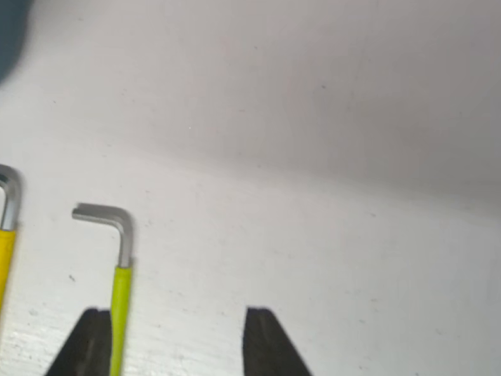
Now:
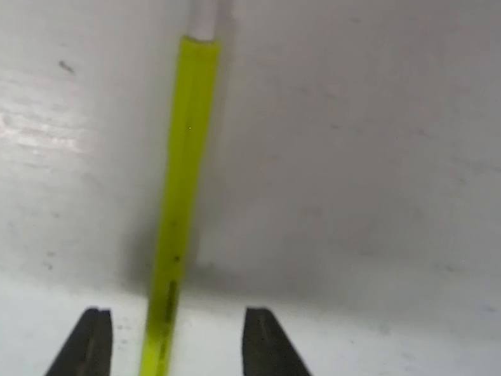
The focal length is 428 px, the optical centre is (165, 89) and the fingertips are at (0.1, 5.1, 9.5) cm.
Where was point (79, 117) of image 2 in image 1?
[75, 302]
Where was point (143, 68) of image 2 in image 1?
[102, 280]
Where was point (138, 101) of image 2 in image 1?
[99, 295]
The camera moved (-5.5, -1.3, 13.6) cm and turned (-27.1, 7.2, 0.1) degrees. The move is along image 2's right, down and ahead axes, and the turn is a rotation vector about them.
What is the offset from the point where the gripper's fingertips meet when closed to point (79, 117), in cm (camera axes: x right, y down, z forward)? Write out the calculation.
Match in image 1: (75, 302)
Lens distortion: small
With the camera's turn undone = (75, 302) rotated by (27.1, -7.2, -0.1) degrees = (29, 87)
Shift in x = 29 - 79 = -50 px
Pixels from centre = 29 - 165 = -136 px
Depth = (focal length × move right - pixels from centre × move ahead) / shift = (428 × (-5.5) - (-136) × 13.6) / (-50) = (-2354 - (-1849.6)) / (-50) = -504.4 / (-50) = 10.1 cm
Right of the camera = (x - centre x) × depth / focal length = (79 - 165) × 10.1 / 428 = -2.0 cm
Down from the camera = (y - centre y) × depth / focal length = (117 - 89) × 10.1 / 428 = 0.7 cm
Offset = (right, down, depth) - fingertips = (-2.0, 0.7, 10.1) - (0.1, 5.1, 9.5) = (-2.1, -4.4, 0.6) cm
If I closed now, would that point be between the fingertips? no
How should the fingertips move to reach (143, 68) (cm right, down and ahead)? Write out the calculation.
Match in image 1: (102, 280)
Lens distortion: small
With the camera's turn undone = (102, 280) rotated by (27.1, -7.2, -0.1) degrees = (53, 68)
Shift in x = 53 - 143 = -90 px
Pixels from centre = 53 - 165 = -112 px
Depth = (focal length × move right - pixels from centre × move ahead) / shift = (428 × (-5.5) - (-112) × 13.6) / (-90) = (-2354 - (-1523.2)) / (-90) = -830.8 / (-90) = 9.2 cm
Right of the camera = (x - centre x) × depth / focal length = (143 - 165) × 9.2 / 428 = -0.5 cm
Down from the camera = (y - centre y) × depth / focal length = (68 - 89) × 9.2 / 428 = -0.5 cm
Offset = (right, down, depth) - fingertips = (-0.5, -0.5, 9.2) - (0.1, 5.1, 9.5) = (-0.6, -5.6, -0.3) cm
If I closed now, would that point be between the fingertips? no
